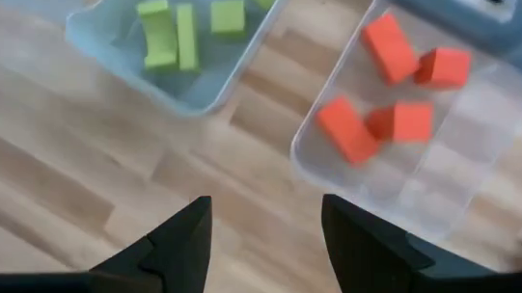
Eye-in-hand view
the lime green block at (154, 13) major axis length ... 6.4 centimetres
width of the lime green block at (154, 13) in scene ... 2.9 centimetres
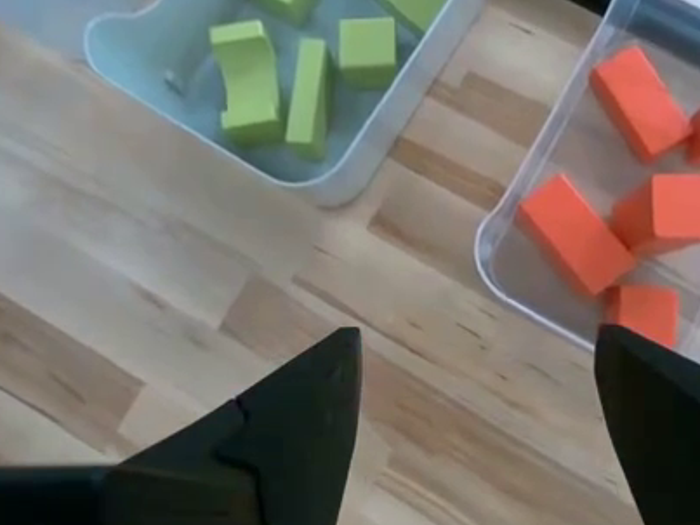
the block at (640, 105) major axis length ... 6.2 centimetres
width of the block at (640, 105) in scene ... 3.4 centimetres
